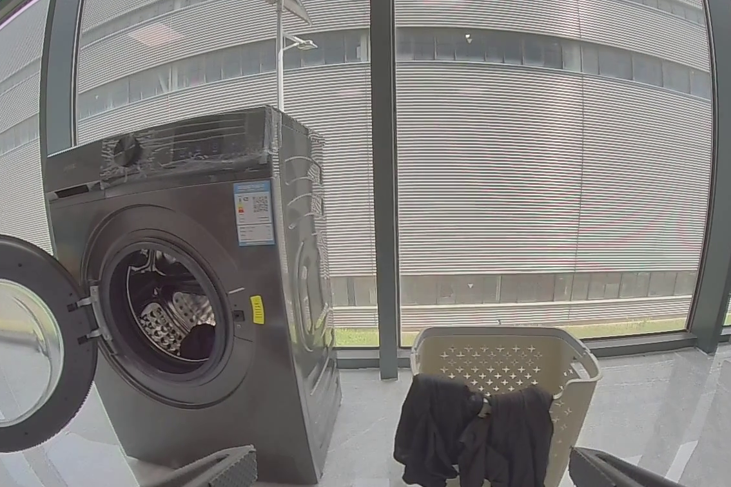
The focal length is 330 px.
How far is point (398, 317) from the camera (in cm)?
121.8
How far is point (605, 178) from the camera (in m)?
1.141
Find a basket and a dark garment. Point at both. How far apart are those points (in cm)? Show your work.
Basket: pixel (495, 360), depth ≈ 81.8 cm
Dark garment: pixel (439, 408), depth ≈ 56.5 cm
Offset in the image plane ≈ 17.0 cm
Depth offset = 81.8 − 56.5 = 25.3 cm
Straight-line distance = √(offset in the image plane² + depth offset²) = √(17.0² + 25.3²) = 30.5 cm
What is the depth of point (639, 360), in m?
1.258
